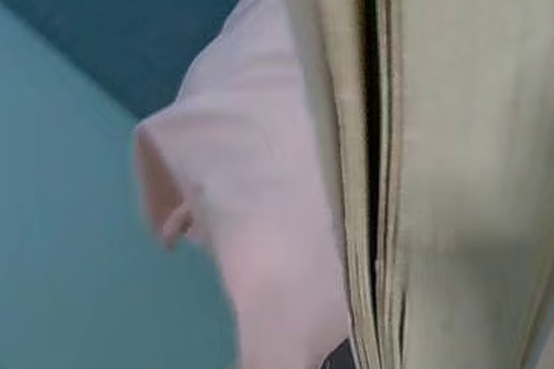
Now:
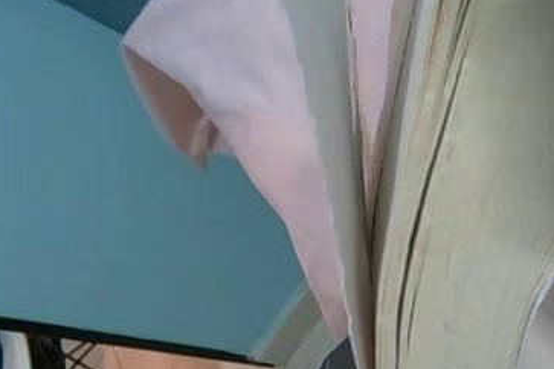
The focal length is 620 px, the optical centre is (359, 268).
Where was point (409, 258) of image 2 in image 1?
moved
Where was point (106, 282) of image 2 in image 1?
[37, 331]
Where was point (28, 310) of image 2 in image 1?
out of view
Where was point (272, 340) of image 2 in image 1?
out of view
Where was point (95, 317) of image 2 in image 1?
[13, 363]
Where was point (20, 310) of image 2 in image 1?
out of view
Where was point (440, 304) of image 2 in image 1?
moved
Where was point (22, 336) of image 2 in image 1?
out of view
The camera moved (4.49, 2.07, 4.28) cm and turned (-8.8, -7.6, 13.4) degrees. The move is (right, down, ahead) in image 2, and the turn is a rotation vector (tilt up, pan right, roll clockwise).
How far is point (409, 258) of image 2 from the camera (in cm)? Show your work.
In image 1: it moved, so can't triangulate
Estimated depth ~ 6.3 cm
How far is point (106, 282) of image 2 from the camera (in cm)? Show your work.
In image 1: (37, 331)
Lens distortion: small
Corrected for the turn = (37, 331) rotated by (8.8, 7.6, -13.4) degrees = (148, 294)
Shift in x = 148 - 106 = 42 px
Pixels from centre = 148 - 359 = -211 px
Depth = (focal length * move right - pixels from centre * move ahead) / shift = (620 * 4.49 - (-211) * 4.28) / 42 = (2783.8 - (-903.08)) / 42 = 3686.88 / 42 = 87.8 cm
